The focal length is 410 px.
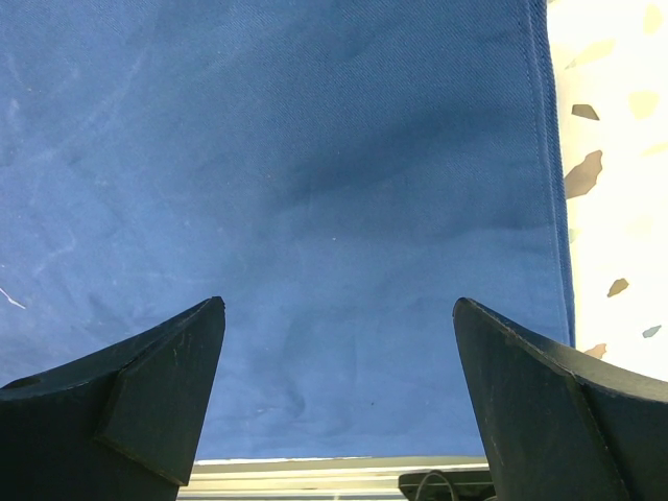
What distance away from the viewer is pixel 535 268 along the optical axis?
0.588ft

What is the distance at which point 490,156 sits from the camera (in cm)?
14.8

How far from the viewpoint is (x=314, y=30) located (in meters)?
0.128

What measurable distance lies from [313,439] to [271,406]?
0.056 meters

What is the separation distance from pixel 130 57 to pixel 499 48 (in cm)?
12.3

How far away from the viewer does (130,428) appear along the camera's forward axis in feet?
0.276

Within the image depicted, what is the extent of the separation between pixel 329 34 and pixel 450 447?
0.284 metres

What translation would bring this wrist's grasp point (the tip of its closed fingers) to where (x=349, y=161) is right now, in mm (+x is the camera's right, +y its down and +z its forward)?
(4, -54, 6)

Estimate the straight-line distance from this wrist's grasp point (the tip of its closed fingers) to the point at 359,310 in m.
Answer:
0.065

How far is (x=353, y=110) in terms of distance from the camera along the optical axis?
5.64 inches

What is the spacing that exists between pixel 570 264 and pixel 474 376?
0.089 m

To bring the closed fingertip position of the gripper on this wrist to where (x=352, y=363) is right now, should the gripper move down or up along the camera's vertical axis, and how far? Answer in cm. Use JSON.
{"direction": "down", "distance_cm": 4.7}

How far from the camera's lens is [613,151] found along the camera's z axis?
148 millimetres

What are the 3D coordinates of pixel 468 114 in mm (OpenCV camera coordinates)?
(43, -49, 139)

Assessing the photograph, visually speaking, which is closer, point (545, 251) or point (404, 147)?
point (404, 147)

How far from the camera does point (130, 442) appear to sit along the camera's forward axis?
0.084 m

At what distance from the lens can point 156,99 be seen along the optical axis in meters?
0.150

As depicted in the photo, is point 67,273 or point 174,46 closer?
point 174,46

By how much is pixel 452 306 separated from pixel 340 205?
7.9 cm

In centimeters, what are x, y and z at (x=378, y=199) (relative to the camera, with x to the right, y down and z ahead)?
(1.4, -2.3, 16.5)

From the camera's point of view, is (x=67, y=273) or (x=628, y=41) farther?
(x=67, y=273)

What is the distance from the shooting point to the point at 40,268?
21.7 centimetres

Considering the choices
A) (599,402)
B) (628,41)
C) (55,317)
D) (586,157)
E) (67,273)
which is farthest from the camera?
(55,317)

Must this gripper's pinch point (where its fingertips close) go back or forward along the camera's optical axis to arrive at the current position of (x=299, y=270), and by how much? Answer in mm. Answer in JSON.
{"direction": "forward", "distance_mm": 46}

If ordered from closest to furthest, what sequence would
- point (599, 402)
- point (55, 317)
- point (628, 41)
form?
point (599, 402) < point (628, 41) < point (55, 317)

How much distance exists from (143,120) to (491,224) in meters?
0.143

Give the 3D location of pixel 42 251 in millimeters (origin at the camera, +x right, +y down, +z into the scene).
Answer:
(-155, -3, 209)
